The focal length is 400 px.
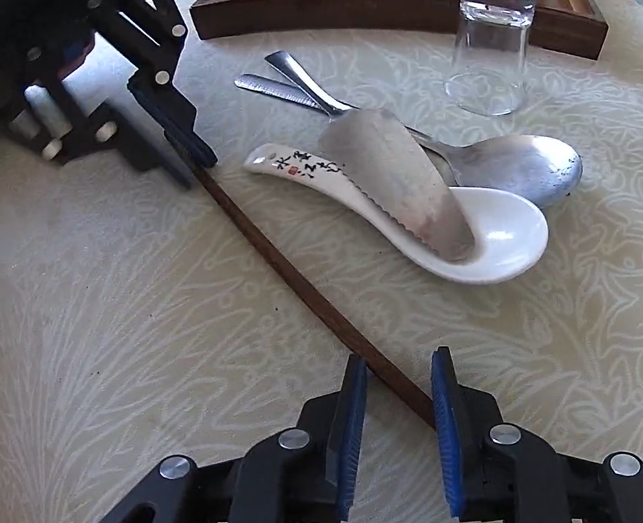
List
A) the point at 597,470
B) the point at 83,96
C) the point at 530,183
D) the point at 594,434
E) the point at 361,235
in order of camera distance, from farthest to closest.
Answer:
1. the point at 83,96
2. the point at 361,235
3. the point at 530,183
4. the point at 594,434
5. the point at 597,470

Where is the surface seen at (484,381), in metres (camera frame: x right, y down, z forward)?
(0.053, 0.040, 0.119)

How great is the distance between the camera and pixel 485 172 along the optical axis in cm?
14.4

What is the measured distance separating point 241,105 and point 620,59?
240 millimetres

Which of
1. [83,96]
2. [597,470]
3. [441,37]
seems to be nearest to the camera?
[597,470]

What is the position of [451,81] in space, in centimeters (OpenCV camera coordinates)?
(6.2, -9.0, 17.6)

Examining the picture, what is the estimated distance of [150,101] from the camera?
0.160m

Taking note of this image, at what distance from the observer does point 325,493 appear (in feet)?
0.223

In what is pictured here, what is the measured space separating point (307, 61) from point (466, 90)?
0.095 metres

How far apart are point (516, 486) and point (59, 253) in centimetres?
22.3

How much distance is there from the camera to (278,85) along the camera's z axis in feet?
0.667

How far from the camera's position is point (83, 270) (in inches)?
6.84

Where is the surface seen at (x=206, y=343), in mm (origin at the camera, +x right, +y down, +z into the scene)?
(-44, 31, 144)

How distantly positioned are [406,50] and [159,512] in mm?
234

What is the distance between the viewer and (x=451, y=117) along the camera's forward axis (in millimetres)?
173

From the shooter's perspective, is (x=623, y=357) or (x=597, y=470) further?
(x=623, y=357)

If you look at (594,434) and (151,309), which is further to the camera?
(151,309)

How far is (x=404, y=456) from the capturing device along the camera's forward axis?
0.372ft

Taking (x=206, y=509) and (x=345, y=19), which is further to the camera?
(x=345, y=19)

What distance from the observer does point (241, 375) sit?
13.6 centimetres

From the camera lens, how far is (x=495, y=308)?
0.129 meters

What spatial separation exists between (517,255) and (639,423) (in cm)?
7.9

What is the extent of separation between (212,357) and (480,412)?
0.097 m
